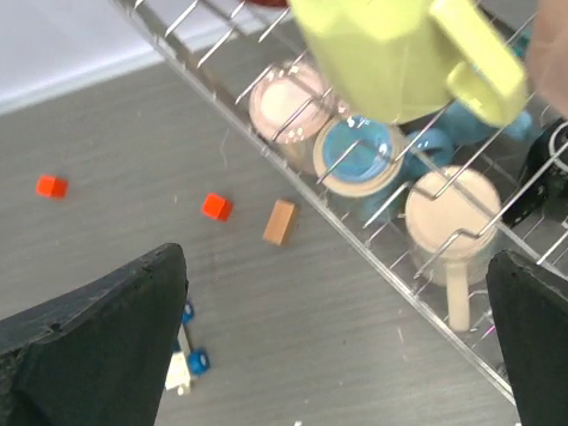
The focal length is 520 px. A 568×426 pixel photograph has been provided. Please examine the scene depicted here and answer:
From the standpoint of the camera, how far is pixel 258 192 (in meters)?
0.667

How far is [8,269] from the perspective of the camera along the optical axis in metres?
0.772

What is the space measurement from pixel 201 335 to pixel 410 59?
1.674 feet

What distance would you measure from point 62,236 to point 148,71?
10.31 inches

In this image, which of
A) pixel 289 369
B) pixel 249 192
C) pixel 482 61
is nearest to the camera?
pixel 482 61

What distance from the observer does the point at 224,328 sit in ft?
2.109

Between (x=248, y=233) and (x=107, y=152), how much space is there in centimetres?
25.4

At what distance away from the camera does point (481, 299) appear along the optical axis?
0.525 metres

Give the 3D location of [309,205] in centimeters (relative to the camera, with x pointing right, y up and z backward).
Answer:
(3.3, 1.0, -64.0)

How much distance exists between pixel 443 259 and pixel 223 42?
19.03 inches

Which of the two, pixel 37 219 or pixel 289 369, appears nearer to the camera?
pixel 289 369

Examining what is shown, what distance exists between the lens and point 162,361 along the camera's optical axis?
0.135 m

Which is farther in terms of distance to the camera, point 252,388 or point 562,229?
point 252,388

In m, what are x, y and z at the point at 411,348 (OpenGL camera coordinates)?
(0.142, -0.150, -0.562)

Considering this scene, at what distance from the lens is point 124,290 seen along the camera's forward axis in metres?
0.113

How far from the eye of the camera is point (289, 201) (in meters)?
0.650

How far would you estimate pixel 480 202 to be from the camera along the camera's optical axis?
0.380m

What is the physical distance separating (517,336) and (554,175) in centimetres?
34.4

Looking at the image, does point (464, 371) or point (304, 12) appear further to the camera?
point (464, 371)

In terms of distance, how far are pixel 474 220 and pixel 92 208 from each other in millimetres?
546

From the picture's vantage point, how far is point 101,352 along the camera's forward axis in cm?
10.3

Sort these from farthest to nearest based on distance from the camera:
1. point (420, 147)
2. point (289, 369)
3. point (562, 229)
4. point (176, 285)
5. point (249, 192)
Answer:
point (249, 192), point (289, 369), point (562, 229), point (420, 147), point (176, 285)

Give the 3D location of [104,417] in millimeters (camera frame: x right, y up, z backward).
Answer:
(-34, -39, -104)
